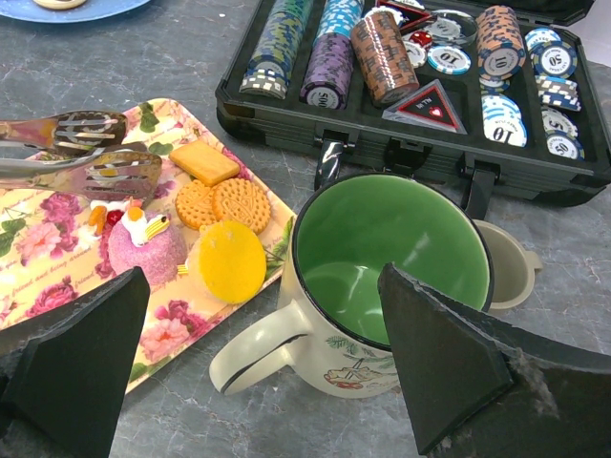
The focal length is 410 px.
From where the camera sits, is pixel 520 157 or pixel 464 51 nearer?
pixel 520 157

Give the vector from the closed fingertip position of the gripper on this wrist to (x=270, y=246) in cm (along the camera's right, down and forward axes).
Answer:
(-1.2, -0.4, 17.1)

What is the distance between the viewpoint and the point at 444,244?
0.796 ft

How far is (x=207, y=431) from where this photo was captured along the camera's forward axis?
24.9cm

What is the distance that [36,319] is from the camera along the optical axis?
0.091 meters

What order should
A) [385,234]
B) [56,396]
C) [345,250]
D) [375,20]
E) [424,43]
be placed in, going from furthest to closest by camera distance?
[424,43] > [375,20] > [345,250] > [385,234] > [56,396]

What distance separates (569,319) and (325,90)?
0.848ft

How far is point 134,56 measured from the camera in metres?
0.429

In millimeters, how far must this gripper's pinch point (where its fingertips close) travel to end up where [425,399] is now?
66

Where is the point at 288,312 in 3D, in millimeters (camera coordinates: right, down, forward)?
(-8, 40, 200)

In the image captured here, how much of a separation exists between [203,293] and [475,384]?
0.766 ft

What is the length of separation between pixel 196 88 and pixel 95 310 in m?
0.360

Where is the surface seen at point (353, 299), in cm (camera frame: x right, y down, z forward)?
(3.4, 5.0, 30.1)

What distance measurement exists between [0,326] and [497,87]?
460 mm

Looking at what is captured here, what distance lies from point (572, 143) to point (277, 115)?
0.255m

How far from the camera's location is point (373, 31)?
35.3cm

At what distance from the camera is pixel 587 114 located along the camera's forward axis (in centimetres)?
38.3

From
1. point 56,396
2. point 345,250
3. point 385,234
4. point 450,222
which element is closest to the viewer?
point 56,396

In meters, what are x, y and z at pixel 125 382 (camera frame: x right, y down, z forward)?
(-0.055, 0.047, 0.121)

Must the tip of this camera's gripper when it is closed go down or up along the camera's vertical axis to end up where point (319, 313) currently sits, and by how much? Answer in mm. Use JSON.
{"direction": "down", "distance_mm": 20}

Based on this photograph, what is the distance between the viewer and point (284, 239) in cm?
32.5

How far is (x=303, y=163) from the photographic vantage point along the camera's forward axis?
374mm

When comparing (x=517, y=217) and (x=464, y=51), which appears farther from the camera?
(x=464, y=51)

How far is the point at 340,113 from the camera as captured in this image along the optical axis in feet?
1.122

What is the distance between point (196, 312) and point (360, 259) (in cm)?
12.3

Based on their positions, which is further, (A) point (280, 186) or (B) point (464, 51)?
(B) point (464, 51)

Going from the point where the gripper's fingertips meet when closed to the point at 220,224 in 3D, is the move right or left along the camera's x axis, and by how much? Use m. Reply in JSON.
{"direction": "left", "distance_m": 0.042}
